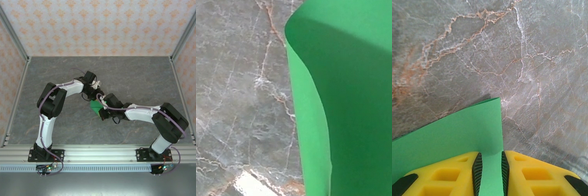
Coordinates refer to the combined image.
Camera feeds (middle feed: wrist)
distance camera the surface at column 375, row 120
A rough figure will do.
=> ~12 centimetres
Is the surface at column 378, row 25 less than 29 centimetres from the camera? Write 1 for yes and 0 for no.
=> 1
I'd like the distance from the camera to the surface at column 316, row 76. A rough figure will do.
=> ~13 centimetres
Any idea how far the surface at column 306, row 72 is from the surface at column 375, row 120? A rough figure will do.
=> ~4 centimetres
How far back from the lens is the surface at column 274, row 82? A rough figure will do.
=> ~14 centimetres
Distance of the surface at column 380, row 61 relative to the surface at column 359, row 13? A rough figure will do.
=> ~2 centimetres
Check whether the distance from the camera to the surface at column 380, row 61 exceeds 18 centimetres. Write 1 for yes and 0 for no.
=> 0
